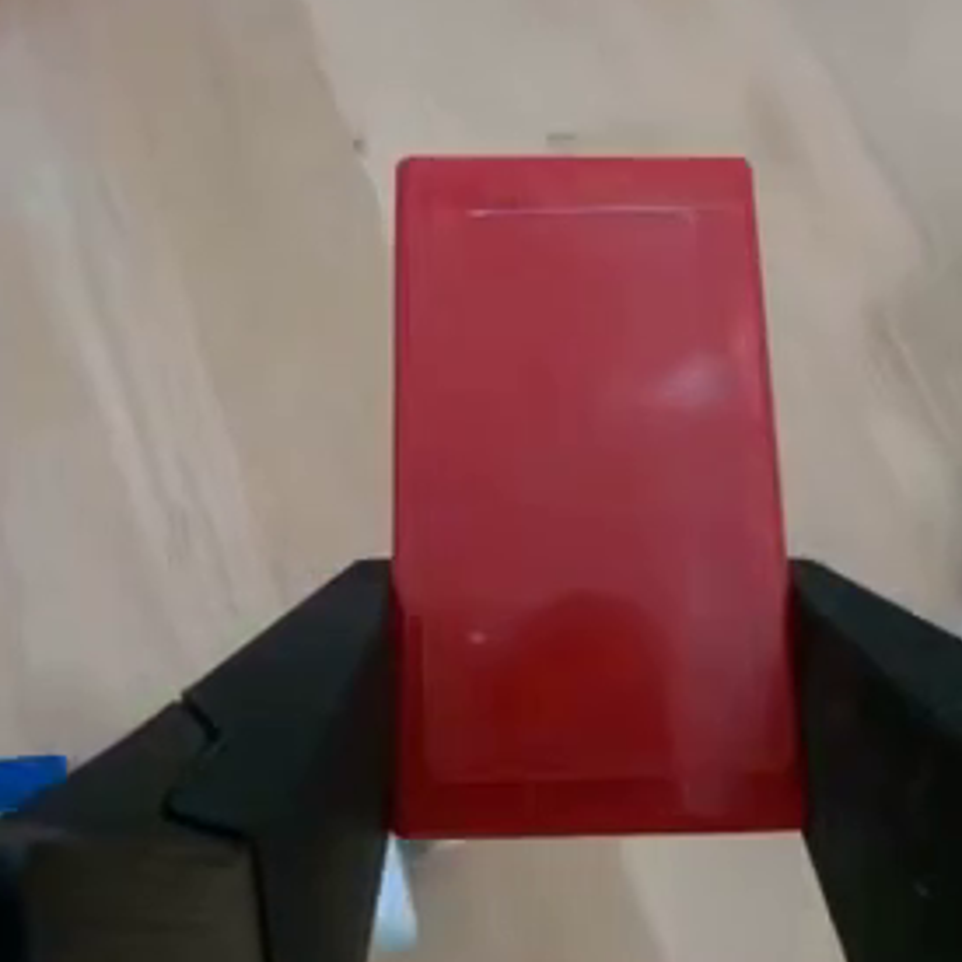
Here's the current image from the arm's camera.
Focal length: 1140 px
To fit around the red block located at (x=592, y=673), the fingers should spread 3.4 centimetres.
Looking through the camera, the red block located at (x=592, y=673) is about 9.6 centimetres away.
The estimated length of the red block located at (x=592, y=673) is 6.0 centimetres.
